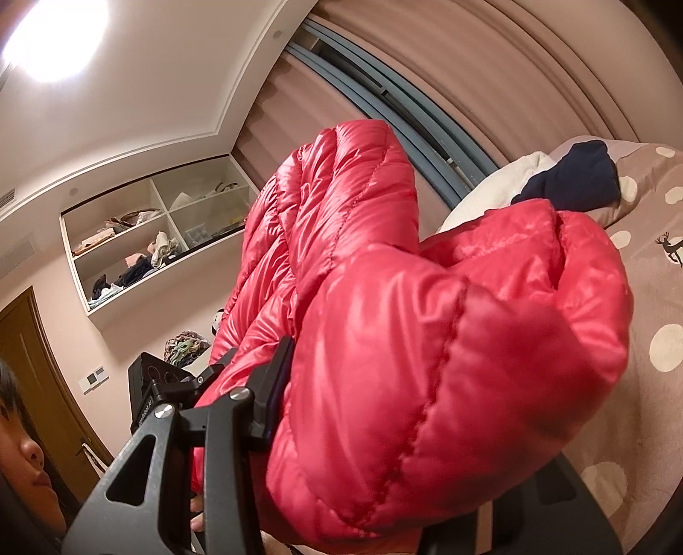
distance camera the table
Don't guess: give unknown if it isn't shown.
unknown
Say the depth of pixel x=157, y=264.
Roughly 135cm from the viewpoint.
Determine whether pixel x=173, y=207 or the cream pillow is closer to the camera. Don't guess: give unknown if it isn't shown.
That's the cream pillow.
